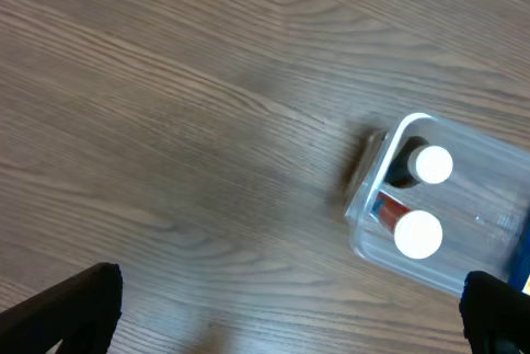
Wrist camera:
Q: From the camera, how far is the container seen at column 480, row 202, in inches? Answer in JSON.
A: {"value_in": 15.7}
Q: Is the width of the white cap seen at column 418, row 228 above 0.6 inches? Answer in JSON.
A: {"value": true}
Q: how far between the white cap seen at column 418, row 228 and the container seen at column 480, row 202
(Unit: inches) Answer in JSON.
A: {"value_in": 7.6}
